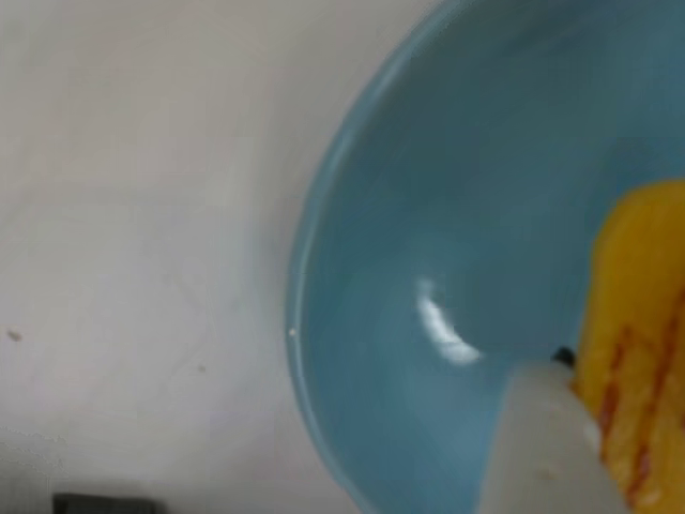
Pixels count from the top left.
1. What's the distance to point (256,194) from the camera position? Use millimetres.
125
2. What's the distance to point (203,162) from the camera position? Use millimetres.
121
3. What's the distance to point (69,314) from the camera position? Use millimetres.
134
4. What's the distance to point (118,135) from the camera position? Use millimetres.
118
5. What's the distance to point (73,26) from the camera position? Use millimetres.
105
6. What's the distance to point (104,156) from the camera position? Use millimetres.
119
